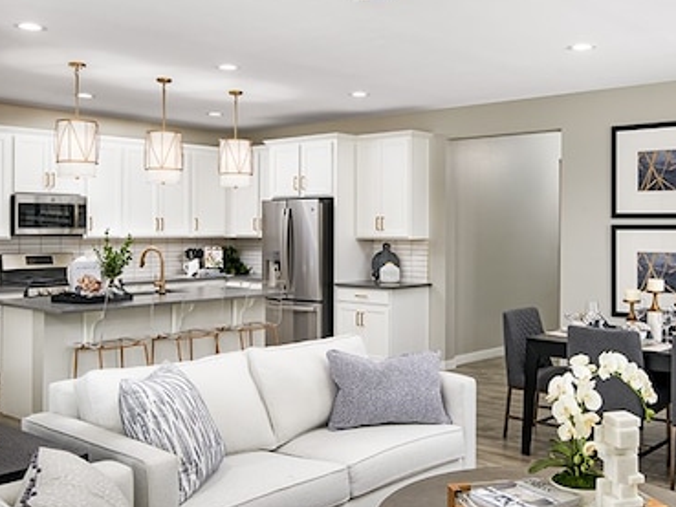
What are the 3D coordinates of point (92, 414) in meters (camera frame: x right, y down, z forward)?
(-0.93, 0.62, 2.96)

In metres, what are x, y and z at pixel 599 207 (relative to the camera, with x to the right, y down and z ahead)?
(2.20, -0.38, 6.26)

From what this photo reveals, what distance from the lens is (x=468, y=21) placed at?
14.2 ft

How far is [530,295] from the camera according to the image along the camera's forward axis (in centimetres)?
896

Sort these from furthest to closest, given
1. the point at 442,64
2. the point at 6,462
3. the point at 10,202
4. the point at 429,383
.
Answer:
1. the point at 10,202
2. the point at 442,64
3. the point at 429,383
4. the point at 6,462

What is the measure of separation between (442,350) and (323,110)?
2.73 metres

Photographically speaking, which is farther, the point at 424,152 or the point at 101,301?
the point at 424,152

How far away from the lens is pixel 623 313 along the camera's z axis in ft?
20.2

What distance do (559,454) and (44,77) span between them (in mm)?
5250

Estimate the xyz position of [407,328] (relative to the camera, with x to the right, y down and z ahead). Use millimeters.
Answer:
(686, 738, 7417)

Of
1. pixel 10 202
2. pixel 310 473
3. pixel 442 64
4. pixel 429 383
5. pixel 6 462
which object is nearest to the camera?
pixel 6 462

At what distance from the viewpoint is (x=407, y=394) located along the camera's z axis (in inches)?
141

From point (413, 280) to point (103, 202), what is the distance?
3.27 metres

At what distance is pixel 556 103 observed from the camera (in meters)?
6.53

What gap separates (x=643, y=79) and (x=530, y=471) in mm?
4408

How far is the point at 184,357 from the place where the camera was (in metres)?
6.27

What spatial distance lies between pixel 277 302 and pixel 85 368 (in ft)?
8.84

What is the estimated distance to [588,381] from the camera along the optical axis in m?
2.23

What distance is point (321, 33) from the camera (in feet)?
15.4

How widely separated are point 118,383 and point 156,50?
9.26ft

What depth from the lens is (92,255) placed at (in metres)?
8.11

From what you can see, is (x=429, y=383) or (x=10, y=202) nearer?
(x=429, y=383)

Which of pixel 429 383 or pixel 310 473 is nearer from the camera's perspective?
pixel 310 473
